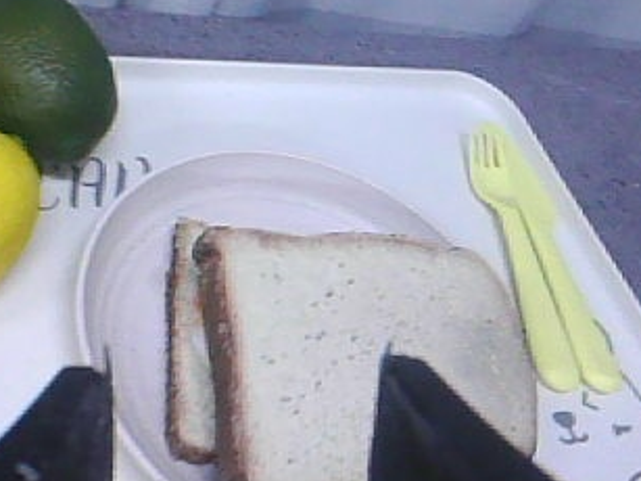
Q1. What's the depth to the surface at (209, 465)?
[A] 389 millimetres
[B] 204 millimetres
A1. A

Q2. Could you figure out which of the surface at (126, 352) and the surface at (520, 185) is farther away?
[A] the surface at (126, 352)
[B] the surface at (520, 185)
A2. B

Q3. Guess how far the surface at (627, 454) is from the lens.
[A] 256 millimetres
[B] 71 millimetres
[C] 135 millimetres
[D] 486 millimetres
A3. D

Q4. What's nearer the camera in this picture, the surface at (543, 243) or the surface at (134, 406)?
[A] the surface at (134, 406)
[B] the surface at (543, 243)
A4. A

